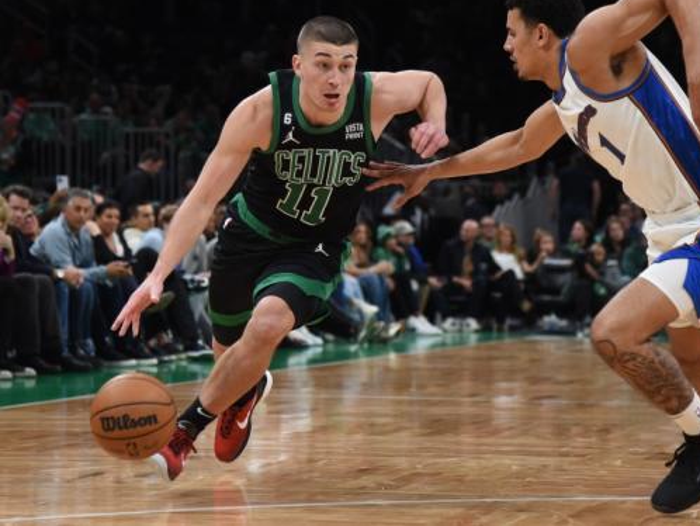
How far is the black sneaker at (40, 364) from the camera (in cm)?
1121.9
